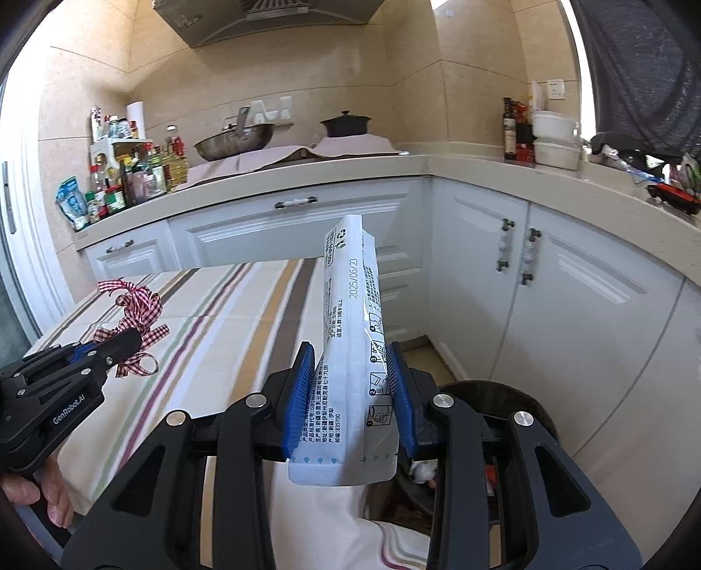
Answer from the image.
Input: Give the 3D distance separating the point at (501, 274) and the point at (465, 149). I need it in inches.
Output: 20.1 inches
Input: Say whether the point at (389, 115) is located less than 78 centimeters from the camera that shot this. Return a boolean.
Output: false
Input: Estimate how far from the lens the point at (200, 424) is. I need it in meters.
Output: 0.067 meters
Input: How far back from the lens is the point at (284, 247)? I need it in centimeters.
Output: 77.3 centimeters
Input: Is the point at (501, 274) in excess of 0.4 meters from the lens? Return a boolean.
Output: true
